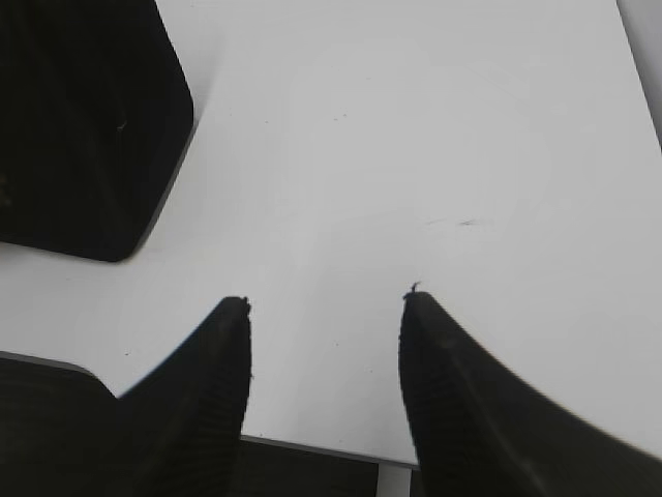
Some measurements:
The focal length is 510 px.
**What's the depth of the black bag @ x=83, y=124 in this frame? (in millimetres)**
332 millimetres

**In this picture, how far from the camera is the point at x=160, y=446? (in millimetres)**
63 millimetres

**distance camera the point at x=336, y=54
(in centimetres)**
53 centimetres

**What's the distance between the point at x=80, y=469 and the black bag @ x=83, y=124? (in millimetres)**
319 millimetres

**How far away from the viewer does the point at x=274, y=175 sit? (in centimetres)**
44 centimetres

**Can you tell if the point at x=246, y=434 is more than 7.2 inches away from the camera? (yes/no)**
Yes

